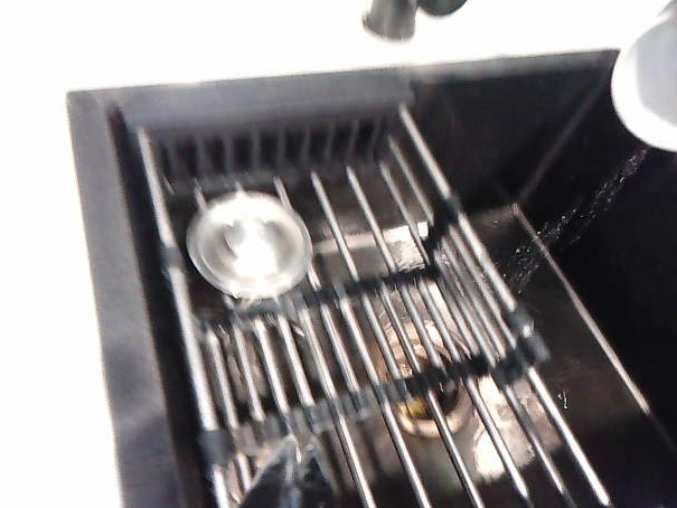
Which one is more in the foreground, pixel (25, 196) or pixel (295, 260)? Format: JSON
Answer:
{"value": "pixel (25, 196)"}
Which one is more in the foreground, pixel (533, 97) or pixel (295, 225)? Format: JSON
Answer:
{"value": "pixel (295, 225)"}
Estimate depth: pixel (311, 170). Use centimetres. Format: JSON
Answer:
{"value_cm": 42.2}
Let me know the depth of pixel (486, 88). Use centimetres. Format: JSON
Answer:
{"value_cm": 44.5}
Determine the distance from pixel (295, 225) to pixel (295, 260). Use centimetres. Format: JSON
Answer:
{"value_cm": 3.0}
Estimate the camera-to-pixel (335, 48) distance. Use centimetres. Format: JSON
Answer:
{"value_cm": 42.0}
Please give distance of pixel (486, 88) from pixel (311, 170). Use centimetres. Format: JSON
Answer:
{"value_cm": 17.1}
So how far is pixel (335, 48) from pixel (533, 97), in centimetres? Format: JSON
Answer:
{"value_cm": 19.5}
